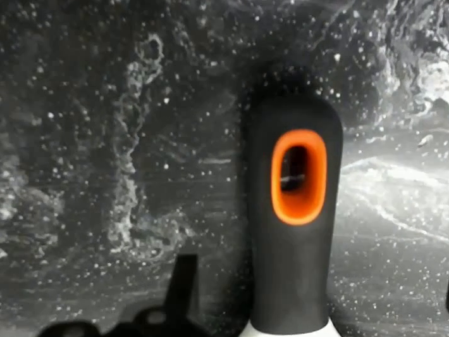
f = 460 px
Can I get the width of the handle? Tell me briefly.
About 3.5 centimeters across.
